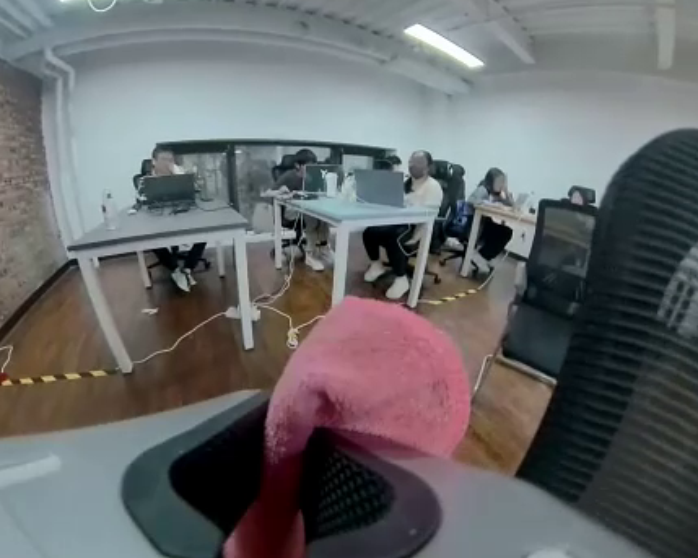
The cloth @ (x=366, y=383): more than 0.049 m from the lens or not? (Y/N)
Y
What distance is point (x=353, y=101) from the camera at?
Roughly 3.08 m
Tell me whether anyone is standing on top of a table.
No, nobody is.
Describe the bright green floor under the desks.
The floor isn't green; it is brown and looks like wood.
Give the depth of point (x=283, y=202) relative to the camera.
Roughly 1.89 m
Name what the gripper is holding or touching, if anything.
Apparently a pink cloth
